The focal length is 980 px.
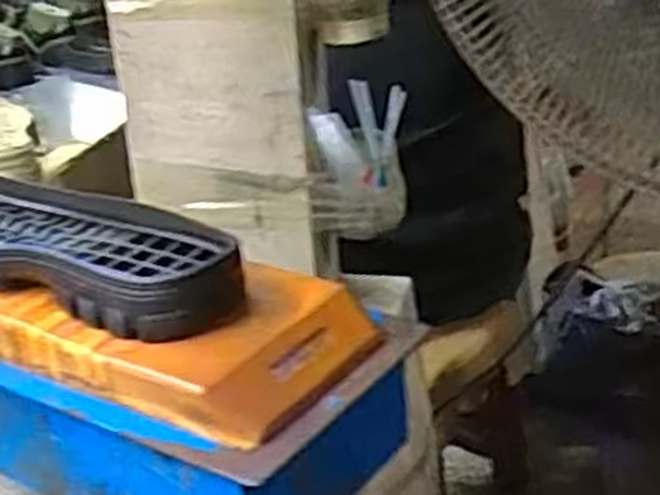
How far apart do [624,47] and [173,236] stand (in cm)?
29.7

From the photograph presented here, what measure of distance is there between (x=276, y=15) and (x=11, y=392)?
15.03 inches

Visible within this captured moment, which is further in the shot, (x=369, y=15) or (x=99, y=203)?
(x=369, y=15)

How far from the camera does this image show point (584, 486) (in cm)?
164.9

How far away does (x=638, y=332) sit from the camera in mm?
1741

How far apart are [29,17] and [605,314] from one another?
45.60 inches

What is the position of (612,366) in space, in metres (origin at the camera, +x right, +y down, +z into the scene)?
(0.514, 0.217, 1.823)

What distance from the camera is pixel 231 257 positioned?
560 millimetres

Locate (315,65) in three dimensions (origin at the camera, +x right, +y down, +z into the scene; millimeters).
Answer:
(-12, -149, 803)

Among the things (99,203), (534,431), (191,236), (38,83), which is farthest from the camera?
(534,431)

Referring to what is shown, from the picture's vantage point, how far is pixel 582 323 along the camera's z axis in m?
1.787

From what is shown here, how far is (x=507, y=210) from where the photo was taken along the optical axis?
1.215 metres

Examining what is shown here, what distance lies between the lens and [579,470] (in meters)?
1.702

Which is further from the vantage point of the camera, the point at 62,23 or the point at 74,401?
the point at 62,23

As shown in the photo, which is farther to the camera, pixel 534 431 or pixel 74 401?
pixel 534 431

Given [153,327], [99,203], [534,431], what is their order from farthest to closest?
1. [534,431]
2. [99,203]
3. [153,327]

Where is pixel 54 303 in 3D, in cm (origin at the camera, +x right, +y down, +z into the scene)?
(-16.6, 3.4, 58.4)

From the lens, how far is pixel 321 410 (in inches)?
20.22

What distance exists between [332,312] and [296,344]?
36 millimetres

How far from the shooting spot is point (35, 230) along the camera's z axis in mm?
659

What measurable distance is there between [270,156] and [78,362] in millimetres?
337

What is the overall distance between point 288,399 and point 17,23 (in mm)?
1423

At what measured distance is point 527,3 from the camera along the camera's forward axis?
0.660 metres
